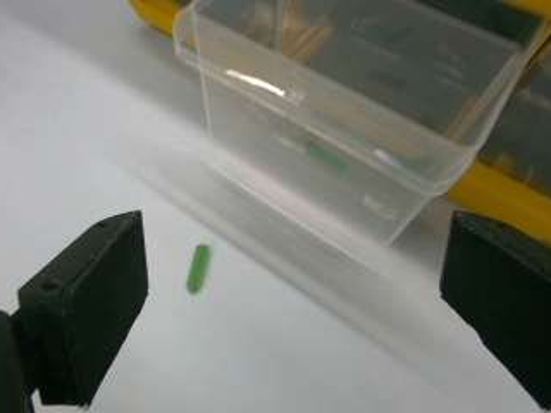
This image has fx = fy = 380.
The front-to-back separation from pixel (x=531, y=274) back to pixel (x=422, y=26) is 4.3 in.
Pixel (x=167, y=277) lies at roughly 7.6 in from the camera.
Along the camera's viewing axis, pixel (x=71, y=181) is 8.6 in out.
